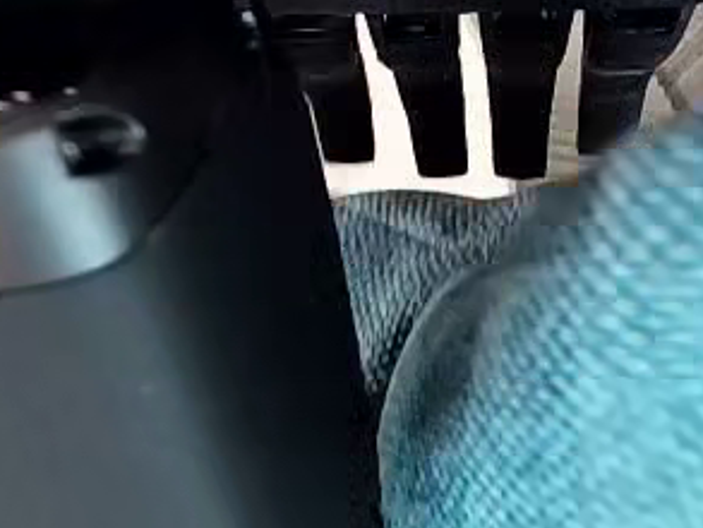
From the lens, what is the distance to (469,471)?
7.7cm

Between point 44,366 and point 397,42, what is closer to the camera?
point 44,366

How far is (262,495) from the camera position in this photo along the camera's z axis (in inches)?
2.50

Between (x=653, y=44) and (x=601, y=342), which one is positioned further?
(x=653, y=44)

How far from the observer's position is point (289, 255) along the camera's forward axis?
0.212 feet

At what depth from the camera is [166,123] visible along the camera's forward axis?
52mm

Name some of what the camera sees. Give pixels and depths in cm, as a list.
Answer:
- cushion [689, 428]: 6.5 cm

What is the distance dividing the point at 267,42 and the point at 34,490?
40mm

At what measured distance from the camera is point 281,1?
75 millimetres

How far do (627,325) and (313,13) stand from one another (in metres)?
0.049

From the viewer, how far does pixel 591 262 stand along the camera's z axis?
6.7cm

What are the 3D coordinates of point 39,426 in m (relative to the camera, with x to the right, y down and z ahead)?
(-0.021, 0.011, 0.055)

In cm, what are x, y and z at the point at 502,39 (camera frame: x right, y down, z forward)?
(2.3, -3.5, 10.8)

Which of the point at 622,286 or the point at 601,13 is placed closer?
the point at 622,286

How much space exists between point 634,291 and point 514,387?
0.016m

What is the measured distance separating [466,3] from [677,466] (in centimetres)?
5.0

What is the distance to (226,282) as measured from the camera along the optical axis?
2.26 inches

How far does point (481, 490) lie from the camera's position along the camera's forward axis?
0.077 m
